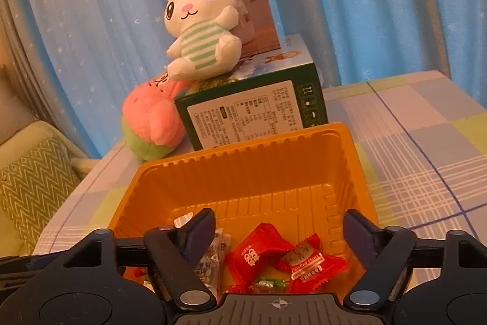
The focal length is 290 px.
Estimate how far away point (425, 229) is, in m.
0.26
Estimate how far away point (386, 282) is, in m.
0.06
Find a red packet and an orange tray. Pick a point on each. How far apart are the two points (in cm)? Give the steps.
Red packet: pixel (257, 250), depth ≈ 25.4 cm
Orange tray: pixel (298, 181), depth ≈ 34.5 cm
Offset across the image ≈ 6.8 cm
Depth offset = 34.5 - 25.4 = 9.1 cm
Straight-line distance = √(offset across the image² + depth offset²) = √(6.8² + 9.1²) = 11.4 cm
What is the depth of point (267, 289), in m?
0.23
